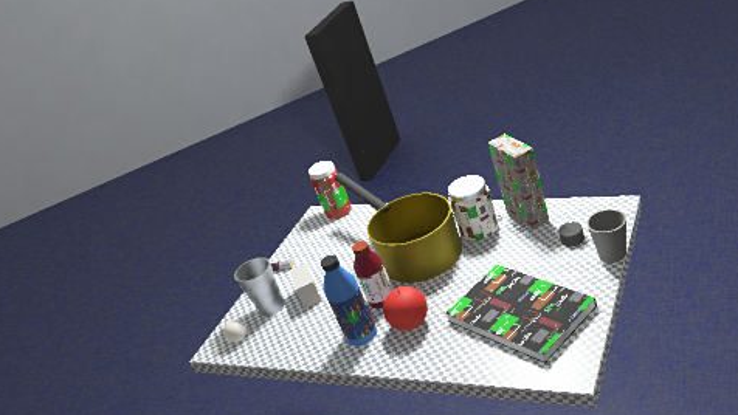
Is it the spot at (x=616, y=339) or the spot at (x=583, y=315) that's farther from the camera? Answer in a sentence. Of the spot at (x=616, y=339) and the spot at (x=583, y=315), the more remote from the camera is the spot at (x=616, y=339).
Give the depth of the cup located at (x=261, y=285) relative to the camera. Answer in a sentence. By my estimate, the cup located at (x=261, y=285) is 1.44 metres from the camera.
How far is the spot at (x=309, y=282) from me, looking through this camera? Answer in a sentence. Looking through the camera, the spot at (x=309, y=282) is about 1.45 metres away.
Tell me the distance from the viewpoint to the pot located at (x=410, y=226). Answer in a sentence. By my estimate, the pot located at (x=410, y=226) is 1.54 metres from the camera.
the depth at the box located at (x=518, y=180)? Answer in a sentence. The box located at (x=518, y=180) appears at a camera distance of 1.39 metres.
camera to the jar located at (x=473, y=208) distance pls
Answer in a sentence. In camera coordinates, the jar located at (x=473, y=208) has a depth of 1.42 metres.
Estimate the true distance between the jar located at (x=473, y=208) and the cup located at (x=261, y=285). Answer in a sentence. Measured point to point, the jar located at (x=473, y=208) and the cup located at (x=261, y=285) are 0.43 metres apart.
